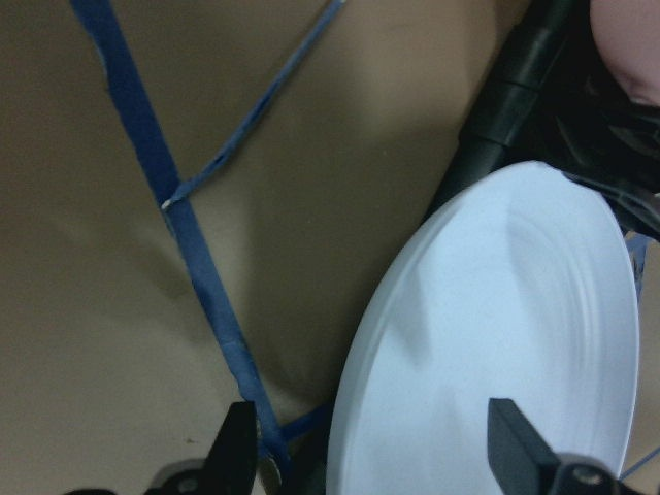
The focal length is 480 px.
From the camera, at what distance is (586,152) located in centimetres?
19.3

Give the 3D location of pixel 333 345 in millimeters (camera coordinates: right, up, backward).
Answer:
(0, -43, -212)

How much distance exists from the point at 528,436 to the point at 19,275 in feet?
0.51

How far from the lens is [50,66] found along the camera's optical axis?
0.13 m

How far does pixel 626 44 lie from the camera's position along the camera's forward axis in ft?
0.55

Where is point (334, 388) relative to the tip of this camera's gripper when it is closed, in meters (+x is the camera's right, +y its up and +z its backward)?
(-0.012, -0.007, -0.061)

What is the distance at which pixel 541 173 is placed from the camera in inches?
7.39

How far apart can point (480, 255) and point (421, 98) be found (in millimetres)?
70

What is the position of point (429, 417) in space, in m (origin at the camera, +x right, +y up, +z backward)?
(0.045, -0.078, -0.222)

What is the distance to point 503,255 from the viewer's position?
0.21 metres

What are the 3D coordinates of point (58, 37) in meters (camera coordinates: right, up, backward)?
(-0.075, 0.058, -0.131)

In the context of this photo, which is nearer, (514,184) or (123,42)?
(123,42)

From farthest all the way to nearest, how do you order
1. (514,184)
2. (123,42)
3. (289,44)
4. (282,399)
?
(282,399) → (514,184) → (289,44) → (123,42)

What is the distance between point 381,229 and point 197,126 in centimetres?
8.5

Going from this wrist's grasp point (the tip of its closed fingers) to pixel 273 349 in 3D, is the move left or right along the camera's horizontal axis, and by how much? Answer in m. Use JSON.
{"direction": "left", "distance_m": 0.037}

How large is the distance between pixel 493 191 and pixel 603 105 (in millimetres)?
56

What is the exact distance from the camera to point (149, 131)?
0.490 feet

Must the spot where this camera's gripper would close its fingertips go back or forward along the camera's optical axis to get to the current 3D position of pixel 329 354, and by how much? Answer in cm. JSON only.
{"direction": "forward", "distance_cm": 5.3}

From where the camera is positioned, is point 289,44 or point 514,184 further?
point 514,184

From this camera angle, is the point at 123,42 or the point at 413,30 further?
the point at 413,30

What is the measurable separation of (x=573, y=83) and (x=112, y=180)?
17.7 centimetres

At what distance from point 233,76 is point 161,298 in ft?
0.26

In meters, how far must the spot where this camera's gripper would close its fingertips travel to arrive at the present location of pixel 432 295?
0.06

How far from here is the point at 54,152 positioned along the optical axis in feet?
0.46

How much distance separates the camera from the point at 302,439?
0.733 feet

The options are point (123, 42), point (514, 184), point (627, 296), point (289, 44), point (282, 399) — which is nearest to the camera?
point (123, 42)

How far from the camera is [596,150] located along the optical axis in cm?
19.2
